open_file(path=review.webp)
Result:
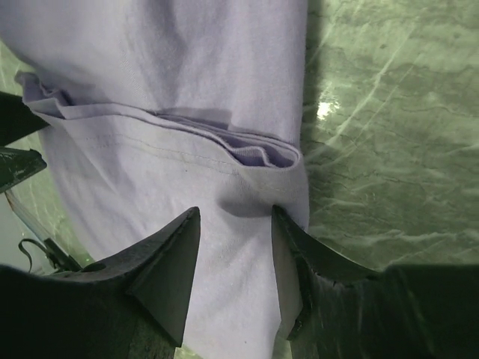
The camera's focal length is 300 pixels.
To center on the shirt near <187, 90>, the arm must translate left.
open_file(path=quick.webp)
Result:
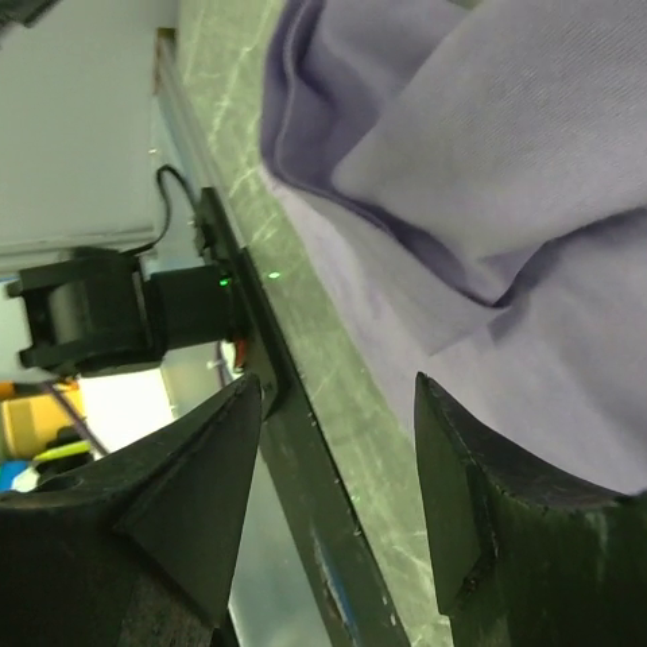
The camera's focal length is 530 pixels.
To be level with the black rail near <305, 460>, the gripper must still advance 8.4cm.
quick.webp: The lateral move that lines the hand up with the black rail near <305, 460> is 3.0cm left.
